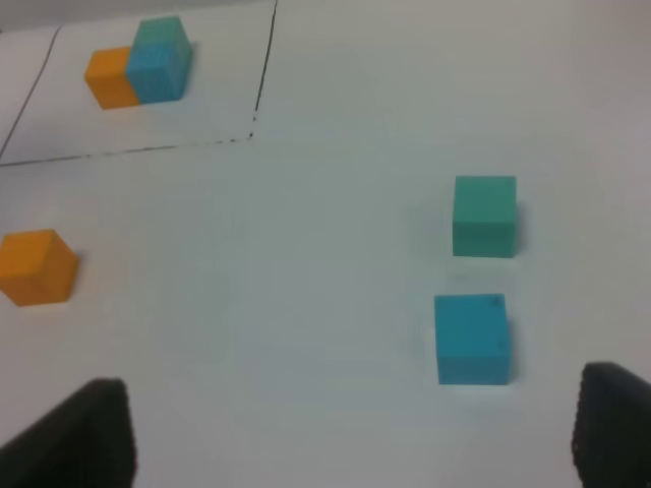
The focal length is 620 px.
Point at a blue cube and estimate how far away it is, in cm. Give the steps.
Position in the image: (473, 339)
Endpoints: (473, 295), (473, 384)
Apparent size = 384 - 295 = 89 px
True size ≈ 5.3 cm
Depth = focal length × true size / apparent size = 620 × 5.3 / 89 = 36.9 cm
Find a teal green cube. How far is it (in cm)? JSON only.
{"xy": [485, 217], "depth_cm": 39.4}
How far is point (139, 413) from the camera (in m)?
0.391
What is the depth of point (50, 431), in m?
0.095
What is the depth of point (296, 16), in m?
0.640
